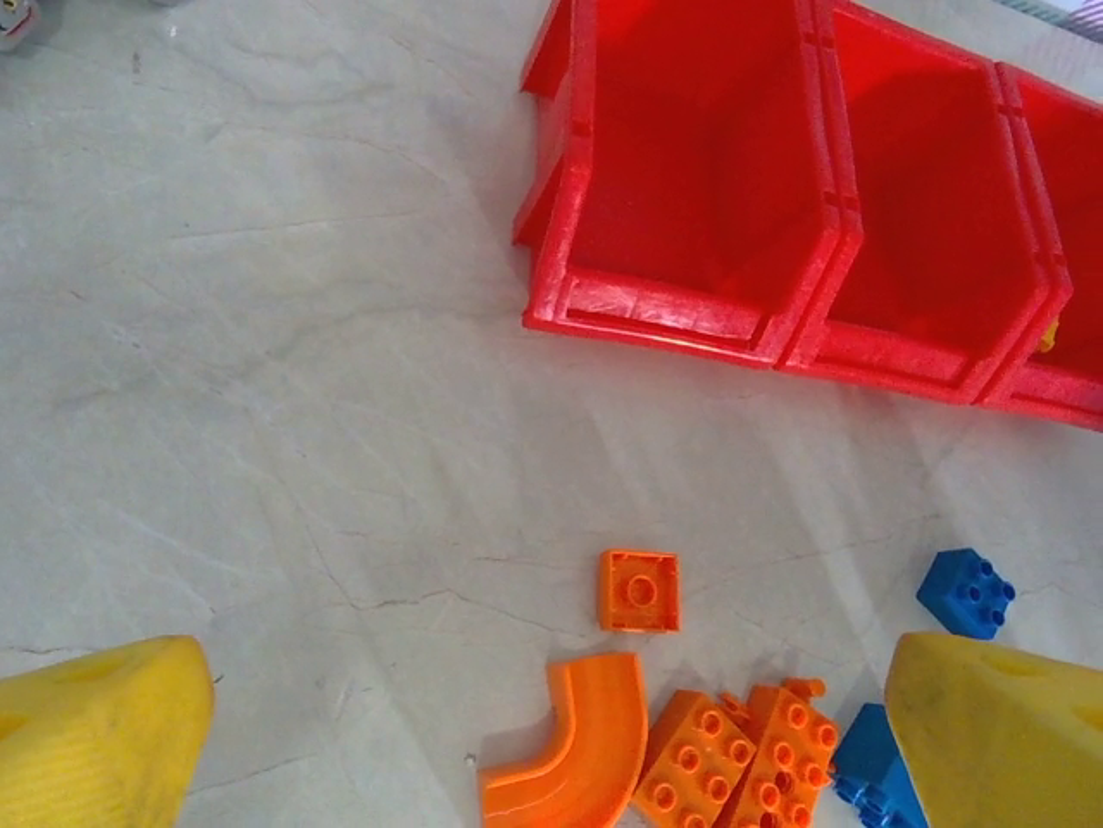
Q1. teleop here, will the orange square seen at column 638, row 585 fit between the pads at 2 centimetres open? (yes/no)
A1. No

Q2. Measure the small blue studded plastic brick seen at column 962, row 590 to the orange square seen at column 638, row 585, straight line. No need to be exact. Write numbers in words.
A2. Seventeen centimetres

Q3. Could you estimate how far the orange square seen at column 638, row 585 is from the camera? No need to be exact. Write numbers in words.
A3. Twenty-eight centimetres

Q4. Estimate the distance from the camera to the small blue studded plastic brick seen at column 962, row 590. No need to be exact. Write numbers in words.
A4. Thirty-two centimetres

